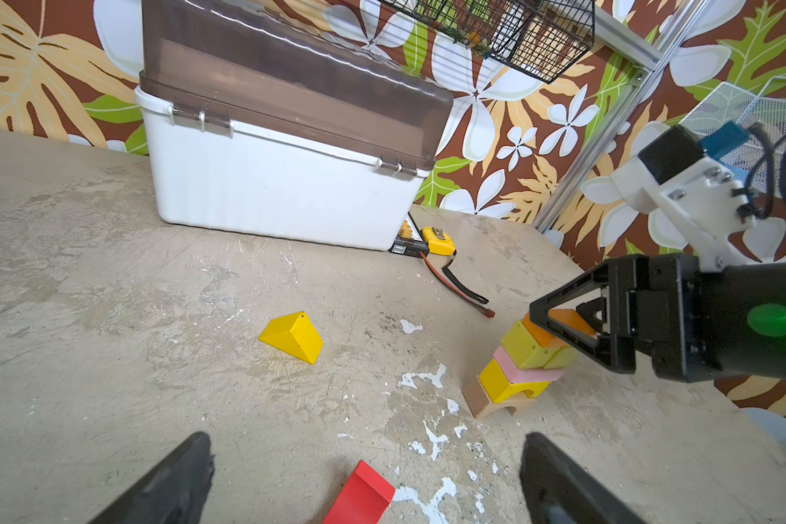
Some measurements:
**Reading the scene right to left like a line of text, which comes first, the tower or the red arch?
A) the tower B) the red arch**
A

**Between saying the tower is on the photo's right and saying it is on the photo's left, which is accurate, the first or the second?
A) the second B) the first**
B

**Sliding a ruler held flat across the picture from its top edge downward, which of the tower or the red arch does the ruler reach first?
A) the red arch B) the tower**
B

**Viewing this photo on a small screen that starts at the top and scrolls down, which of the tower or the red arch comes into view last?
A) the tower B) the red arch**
B

